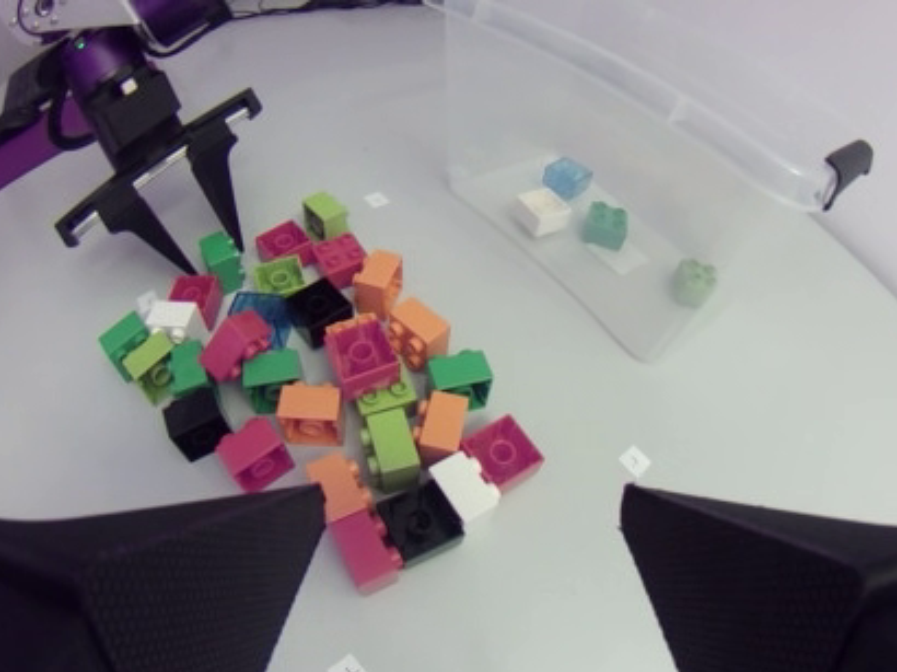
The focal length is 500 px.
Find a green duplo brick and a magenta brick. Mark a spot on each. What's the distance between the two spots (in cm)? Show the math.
Green duplo brick: at (127, 336), depth ≈ 24.7 cm
Magenta brick: at (502, 447), depth ≈ 25.3 cm
Offset in the image plane ≈ 23.2 cm
Depth offset = 25.3 - 24.7 = 0.6 cm
Straight-line distance = sqrt(offset in the image plane^2 + depth offset^2) = sqrt(23.2^2 + 0.6^2) = 23.2 cm
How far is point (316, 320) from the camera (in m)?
0.290
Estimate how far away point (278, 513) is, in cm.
7.9
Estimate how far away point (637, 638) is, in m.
0.221
